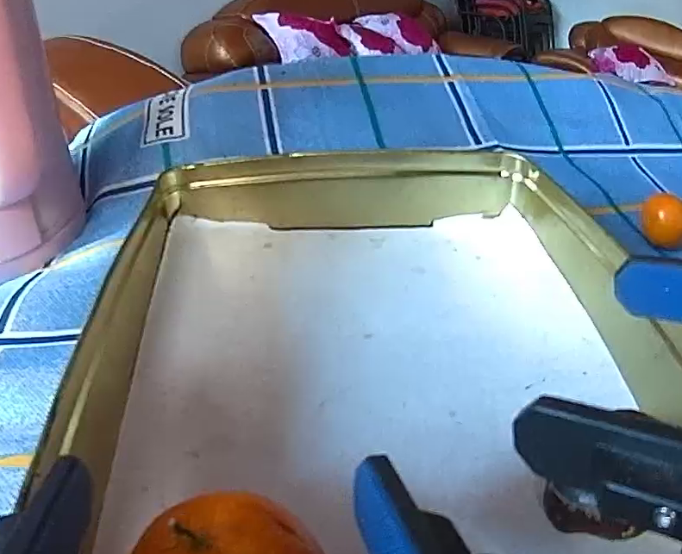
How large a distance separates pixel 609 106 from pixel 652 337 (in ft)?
1.089

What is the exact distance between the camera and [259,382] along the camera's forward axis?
189mm

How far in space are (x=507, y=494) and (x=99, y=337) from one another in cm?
14.0

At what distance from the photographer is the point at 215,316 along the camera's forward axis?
219mm

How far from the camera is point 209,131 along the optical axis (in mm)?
362

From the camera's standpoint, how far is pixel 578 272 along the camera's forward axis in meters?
0.226

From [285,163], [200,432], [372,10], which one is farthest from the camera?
[372,10]

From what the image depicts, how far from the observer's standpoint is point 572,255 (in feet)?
0.752

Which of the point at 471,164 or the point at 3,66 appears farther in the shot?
the point at 471,164

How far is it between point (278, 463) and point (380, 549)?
0.238ft

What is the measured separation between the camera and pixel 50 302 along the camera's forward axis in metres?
0.237

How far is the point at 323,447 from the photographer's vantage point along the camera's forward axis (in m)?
0.166

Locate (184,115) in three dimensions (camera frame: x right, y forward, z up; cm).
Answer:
(-11.1, 36.7, 12.3)

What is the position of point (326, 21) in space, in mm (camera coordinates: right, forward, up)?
(-17, 2684, 1415)

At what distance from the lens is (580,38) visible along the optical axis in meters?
3.305

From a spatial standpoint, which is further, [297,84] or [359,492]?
[297,84]

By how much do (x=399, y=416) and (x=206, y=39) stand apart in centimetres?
256.7

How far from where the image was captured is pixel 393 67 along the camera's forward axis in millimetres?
418

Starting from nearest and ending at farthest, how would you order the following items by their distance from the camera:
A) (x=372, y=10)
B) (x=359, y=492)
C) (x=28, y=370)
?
(x=359, y=492), (x=28, y=370), (x=372, y=10)

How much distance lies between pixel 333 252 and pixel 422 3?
12.075 ft

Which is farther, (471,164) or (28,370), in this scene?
(471,164)

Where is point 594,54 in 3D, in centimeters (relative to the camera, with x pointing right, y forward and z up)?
(175.2, 300.2, 147.5)

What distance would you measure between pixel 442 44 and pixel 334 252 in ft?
11.092
